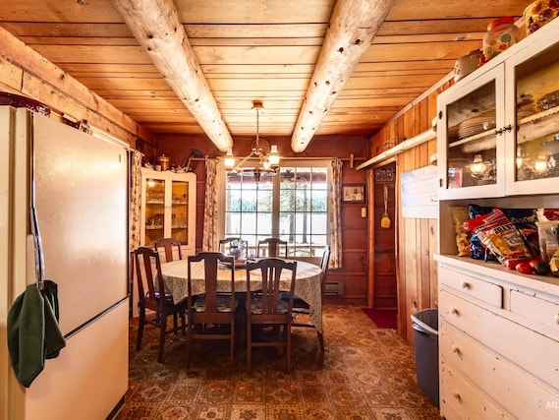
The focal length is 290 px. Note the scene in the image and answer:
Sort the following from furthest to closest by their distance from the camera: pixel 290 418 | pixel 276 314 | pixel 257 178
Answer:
pixel 257 178 → pixel 276 314 → pixel 290 418

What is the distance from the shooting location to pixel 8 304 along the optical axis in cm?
108

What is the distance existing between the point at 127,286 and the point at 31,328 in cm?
86

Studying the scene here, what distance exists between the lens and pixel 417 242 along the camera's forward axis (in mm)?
2911

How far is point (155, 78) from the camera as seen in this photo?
244cm

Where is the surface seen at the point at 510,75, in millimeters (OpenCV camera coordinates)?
(1037, -607, 1338)

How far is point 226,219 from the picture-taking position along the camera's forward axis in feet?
14.4

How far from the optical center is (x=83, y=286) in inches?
55.4

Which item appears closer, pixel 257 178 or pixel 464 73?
pixel 464 73

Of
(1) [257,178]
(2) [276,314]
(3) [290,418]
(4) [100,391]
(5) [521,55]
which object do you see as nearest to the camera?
(5) [521,55]

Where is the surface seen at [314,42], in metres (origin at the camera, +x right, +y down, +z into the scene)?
(0.23, -1.10, 1.91)

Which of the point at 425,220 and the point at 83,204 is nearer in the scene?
the point at 83,204

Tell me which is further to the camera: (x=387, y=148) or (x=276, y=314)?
(x=387, y=148)

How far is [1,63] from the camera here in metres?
1.76

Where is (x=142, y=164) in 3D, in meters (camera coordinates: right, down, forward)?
(-1.81, -0.60, 3.71)

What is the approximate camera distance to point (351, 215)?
14.5ft

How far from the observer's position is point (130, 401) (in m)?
1.97

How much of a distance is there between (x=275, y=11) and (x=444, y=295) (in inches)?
75.7

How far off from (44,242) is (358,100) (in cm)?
286

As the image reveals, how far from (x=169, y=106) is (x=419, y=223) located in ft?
9.54

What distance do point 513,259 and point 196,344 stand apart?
8.35 feet

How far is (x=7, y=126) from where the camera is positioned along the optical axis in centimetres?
106

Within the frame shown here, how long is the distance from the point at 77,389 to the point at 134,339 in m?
1.73
